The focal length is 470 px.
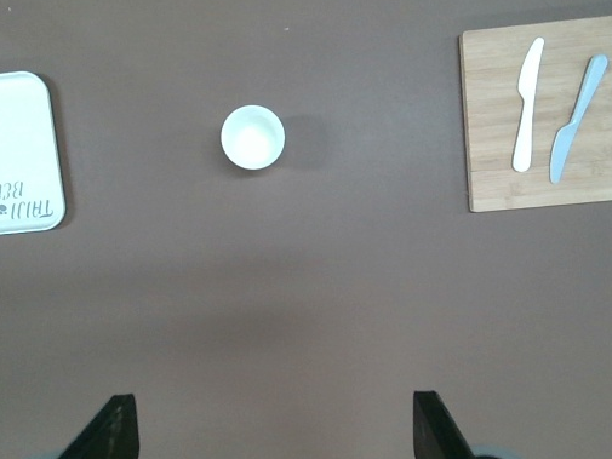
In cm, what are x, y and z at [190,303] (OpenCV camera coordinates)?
(-16.5, 10.6, 67.2)

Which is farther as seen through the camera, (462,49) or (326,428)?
(326,428)

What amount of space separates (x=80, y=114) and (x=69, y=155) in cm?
6.0

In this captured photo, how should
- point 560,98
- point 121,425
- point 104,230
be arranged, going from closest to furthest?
point 121,425, point 560,98, point 104,230

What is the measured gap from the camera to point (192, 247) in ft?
2.179

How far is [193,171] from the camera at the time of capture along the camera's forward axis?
2.145ft

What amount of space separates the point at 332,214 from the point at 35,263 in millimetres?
435

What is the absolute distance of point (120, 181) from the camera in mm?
659

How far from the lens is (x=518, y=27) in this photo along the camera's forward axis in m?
0.608

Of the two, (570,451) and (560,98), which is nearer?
(560,98)

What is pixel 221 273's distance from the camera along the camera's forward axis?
26.24 inches

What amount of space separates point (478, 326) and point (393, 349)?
4.87 inches

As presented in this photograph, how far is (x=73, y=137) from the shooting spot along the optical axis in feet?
2.149

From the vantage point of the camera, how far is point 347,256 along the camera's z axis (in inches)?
25.88

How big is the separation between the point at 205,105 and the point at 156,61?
90 mm

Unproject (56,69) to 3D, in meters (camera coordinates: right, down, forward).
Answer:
(-0.346, -0.222, 0.646)

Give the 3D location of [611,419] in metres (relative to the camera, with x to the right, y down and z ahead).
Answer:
(0.439, 0.273, 0.666)

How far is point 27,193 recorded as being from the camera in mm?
662

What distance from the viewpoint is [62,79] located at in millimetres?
647

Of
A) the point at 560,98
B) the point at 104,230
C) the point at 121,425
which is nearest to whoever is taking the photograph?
the point at 121,425

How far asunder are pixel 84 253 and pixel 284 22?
1.407 feet

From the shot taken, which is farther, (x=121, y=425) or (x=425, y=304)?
(x=425, y=304)

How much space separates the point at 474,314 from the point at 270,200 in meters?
0.328
